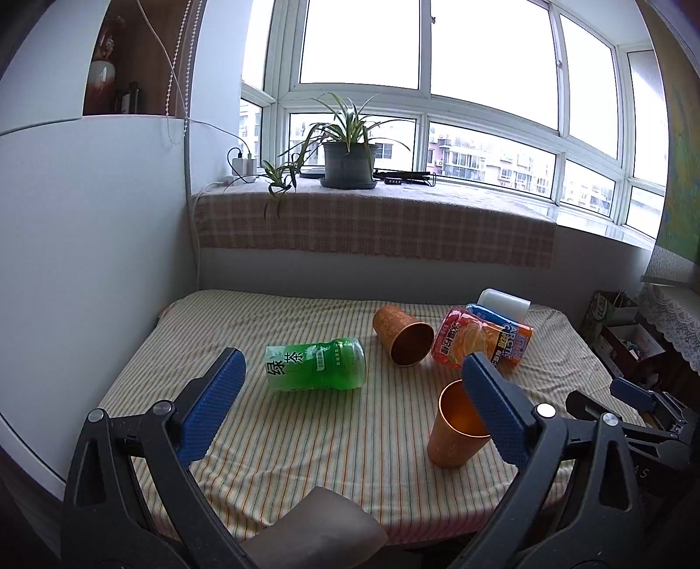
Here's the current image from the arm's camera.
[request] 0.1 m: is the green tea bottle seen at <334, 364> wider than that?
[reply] nope
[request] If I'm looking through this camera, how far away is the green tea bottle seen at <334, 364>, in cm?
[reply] 29.6 cm
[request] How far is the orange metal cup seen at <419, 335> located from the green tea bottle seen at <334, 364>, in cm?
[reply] 14.7 cm
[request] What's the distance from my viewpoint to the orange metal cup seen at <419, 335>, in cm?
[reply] 38.0 cm
